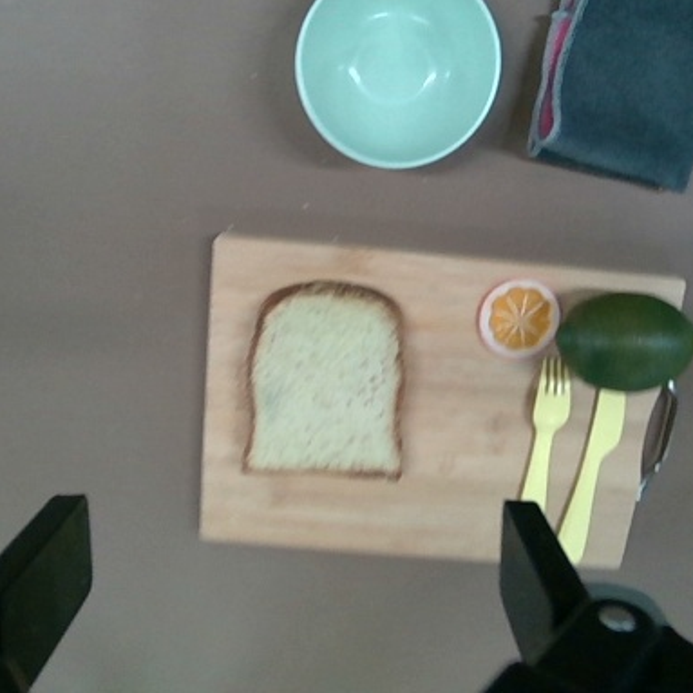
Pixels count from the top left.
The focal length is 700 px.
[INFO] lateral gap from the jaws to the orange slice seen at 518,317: right: 0.133 m
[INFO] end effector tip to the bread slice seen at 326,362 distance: 0.337 m
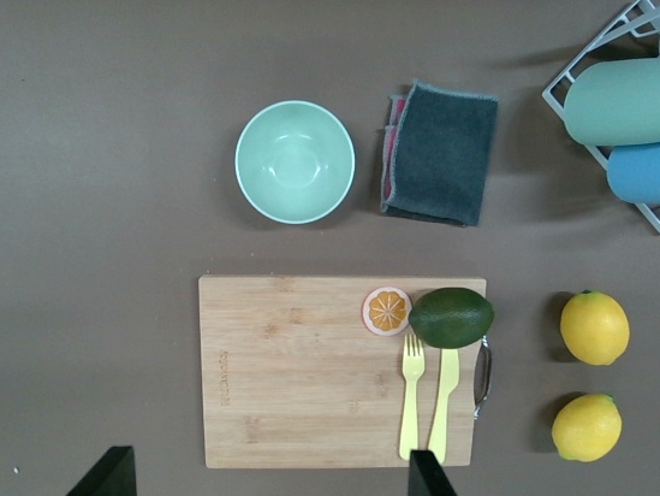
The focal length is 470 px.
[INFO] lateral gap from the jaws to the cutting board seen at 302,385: right: 0.009 m
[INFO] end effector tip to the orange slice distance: 0.387 m
